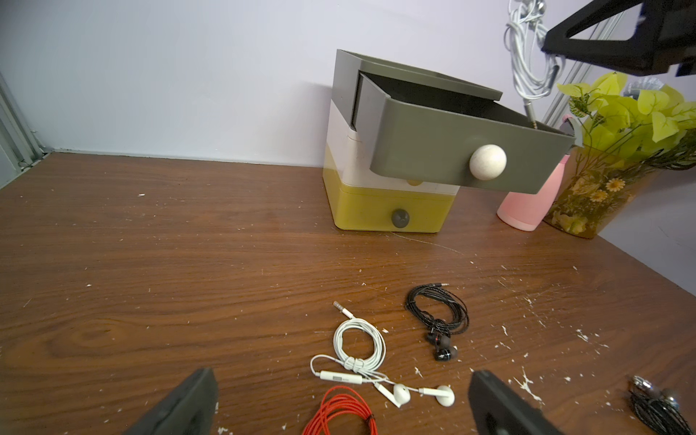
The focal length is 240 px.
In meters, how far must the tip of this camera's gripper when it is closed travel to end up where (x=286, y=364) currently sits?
0.152

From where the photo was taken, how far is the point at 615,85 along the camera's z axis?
1.499 feet

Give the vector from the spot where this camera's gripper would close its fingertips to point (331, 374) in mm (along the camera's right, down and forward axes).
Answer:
(-15, 66, 126)

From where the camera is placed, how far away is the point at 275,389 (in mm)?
206

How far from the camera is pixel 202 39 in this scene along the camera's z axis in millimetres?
422

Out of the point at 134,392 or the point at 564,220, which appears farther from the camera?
the point at 564,220

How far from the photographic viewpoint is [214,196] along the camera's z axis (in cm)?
40.2

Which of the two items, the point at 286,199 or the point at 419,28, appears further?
the point at 419,28

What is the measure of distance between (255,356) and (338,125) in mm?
322

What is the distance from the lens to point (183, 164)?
0.464 metres

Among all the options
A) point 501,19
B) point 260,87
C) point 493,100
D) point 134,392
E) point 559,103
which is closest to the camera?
point 134,392

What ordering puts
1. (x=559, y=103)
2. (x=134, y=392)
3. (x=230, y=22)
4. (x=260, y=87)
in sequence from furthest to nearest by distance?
1. (x=559, y=103)
2. (x=260, y=87)
3. (x=230, y=22)
4. (x=134, y=392)

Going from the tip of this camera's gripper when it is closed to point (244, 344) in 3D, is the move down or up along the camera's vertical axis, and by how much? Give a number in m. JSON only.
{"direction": "down", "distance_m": 0.044}

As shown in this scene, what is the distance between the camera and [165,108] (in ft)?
1.518

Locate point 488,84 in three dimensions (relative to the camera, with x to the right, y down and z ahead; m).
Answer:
(0.347, -0.353, 0.606)

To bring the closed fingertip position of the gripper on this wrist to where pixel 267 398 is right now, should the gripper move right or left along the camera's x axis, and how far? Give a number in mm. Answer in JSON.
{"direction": "left", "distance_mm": 66}

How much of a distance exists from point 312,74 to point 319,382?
1.682 ft

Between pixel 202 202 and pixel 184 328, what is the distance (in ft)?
0.711

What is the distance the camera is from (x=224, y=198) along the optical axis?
40.3 cm

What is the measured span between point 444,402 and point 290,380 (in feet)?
0.459

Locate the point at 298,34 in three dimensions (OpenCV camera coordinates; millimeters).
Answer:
(-93, -350, 453)

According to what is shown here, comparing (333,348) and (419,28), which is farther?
(419,28)

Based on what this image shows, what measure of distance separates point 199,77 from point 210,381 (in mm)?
535

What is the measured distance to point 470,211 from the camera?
53.6 cm

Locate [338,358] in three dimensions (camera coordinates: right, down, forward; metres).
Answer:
(-0.010, 0.110, 0.237)

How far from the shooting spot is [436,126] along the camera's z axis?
207mm

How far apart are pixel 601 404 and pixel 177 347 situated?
423mm
